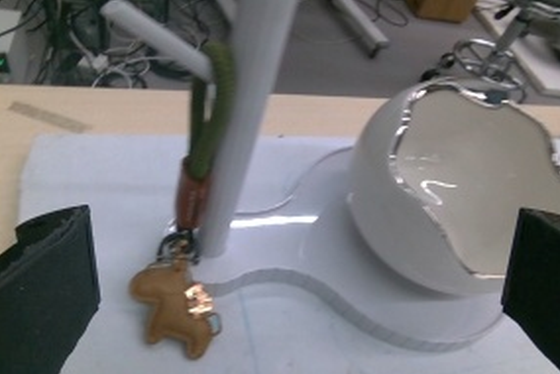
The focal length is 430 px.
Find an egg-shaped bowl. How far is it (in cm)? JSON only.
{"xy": [454, 195], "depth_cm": 31.0}
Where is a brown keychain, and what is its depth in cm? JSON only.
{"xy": [175, 306], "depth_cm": 23.9}
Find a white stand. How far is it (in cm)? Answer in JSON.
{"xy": [254, 103], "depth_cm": 17.4}
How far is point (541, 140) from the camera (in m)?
0.269
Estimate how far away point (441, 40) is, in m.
2.031
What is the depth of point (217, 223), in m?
0.238
